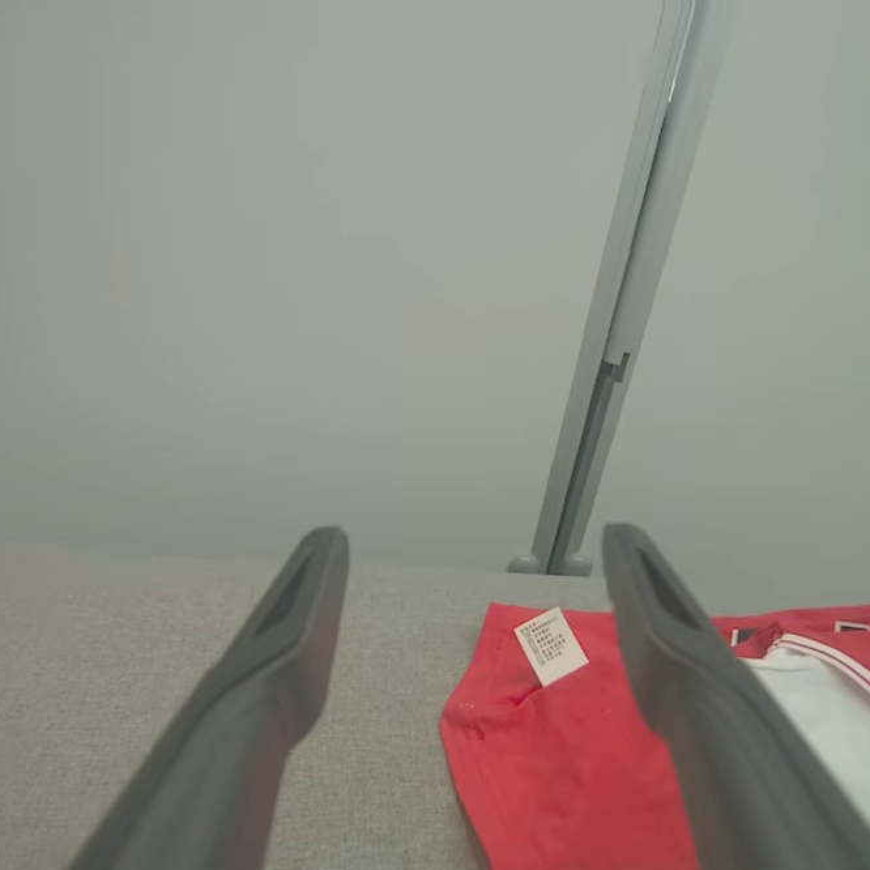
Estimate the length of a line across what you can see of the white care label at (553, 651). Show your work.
Actual size ≈ 3.0 cm
Opposite edges: (535, 618), (566, 674)
Apparent size = sqrt((566 - 535)^2 + (674 - 618)^2) = 64 px
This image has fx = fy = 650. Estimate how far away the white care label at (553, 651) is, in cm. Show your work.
Distance from the camera = focal length * actual size / apparent size = 650 * 3.0 / 64 = 30.5 cm
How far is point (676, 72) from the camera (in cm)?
62.7
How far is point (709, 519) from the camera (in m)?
0.828
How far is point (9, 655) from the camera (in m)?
0.302
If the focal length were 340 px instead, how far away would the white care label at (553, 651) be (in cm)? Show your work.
Distance from the camera = focal length * actual size / apparent size = 340 * 3.0 / 64 = 15.9 cm
